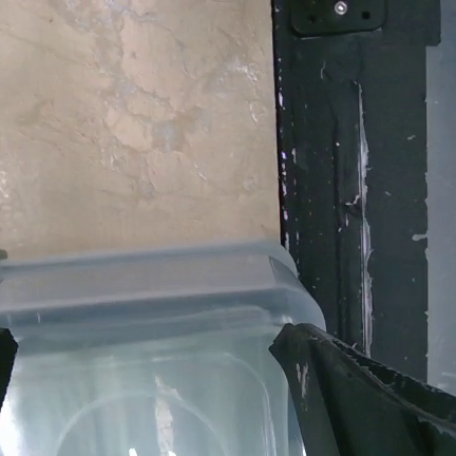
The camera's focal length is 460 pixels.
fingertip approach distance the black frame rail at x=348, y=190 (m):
0.194
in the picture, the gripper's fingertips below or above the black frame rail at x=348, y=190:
below
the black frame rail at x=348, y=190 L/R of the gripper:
right
